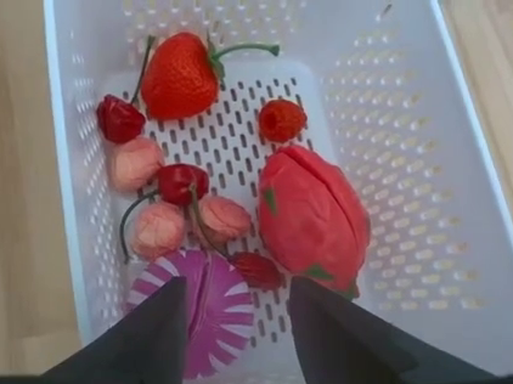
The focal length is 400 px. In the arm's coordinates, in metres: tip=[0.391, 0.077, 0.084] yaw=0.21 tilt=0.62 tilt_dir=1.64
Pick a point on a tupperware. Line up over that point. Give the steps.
Tupperware: at (502, 243)
Going straight down, the gripper lands at: (220, 298)
Gap right in the image ≈ 0.084 m
Gap up in the image ≈ 0.015 m
Image right, in the arm's axes = (cos(yaw), sin(yaw)) = (cos(0.21), sin(0.21)) = (0.978, 0.208)
Image up, in the arm's axes = (-sin(yaw), cos(yaw)) = (-0.208, 0.978)
Move = gap right × image right + gap up × image up = 0.084 × (0.978, 0.208) + 0.015 × (-0.208, 0.978) = (0.079, 0.032) m
New position = tip + move = (0.391, 0.077) + (0.079, 0.032) = (0.470, 0.109) m
Length of the move = √(0.079² + 0.032²) = 0.085 m
Lined up already (within 0.02 m)? 0.085 ≥ 0.02, so no
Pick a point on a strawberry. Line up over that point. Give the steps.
Strawberry: at (178, 74)
Going straight down, the gripper lands at: (220, 298)
Gap right in the image ≈ -0.019 m
Gap up in the image ≈ 0.106 m
Image right, in the arm's axes = (cos(yaw), sin(yaw)) = (cos(0.21), sin(0.21)) = (0.978, 0.208)
Image up, in the arm's axes = (-sin(yaw), cos(yaw)) = (-0.208, 0.978)
Move = gap right × image right + gap up × image up = -0.019 × (0.978, 0.208) + 0.106 × (-0.208, 0.978) = (-0.041, 0.100) m
New position = tip + move = (0.391, 0.077) + (-0.041, 0.100) = (0.350, 0.177) m
Length of the move = √((-0.041)² + 0.100²) = 0.108 m
Lined up already (within 0.02 m)? 0.108 ≥ 0.02, so no
